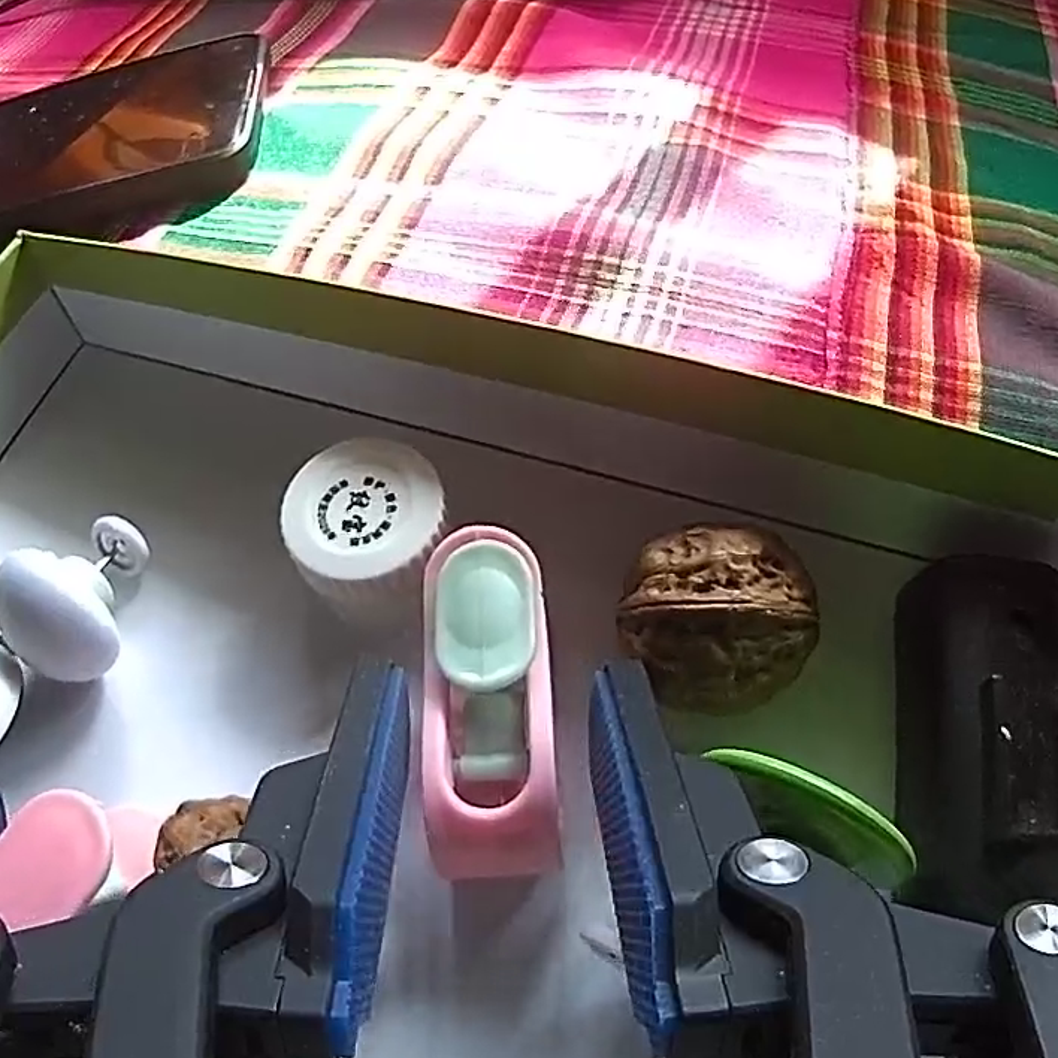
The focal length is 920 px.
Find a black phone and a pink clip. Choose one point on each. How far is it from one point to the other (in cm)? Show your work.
Black phone: pixel (93, 153), depth ≈ 23.4 cm
Pink clip: pixel (492, 821), depth ≈ 11.2 cm
Difference across the image ≈ 17.4 cm
Depth difference = 23.4 - 11.2 = 12.2 cm
Straight-line distance = sqrt(difference across the image^2 + depth difference^2) = sqrt(17.4^2 + 12.2^2) = 21.3 cm
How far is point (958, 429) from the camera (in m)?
0.12
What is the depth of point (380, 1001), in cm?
11.6
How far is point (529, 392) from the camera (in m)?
0.15
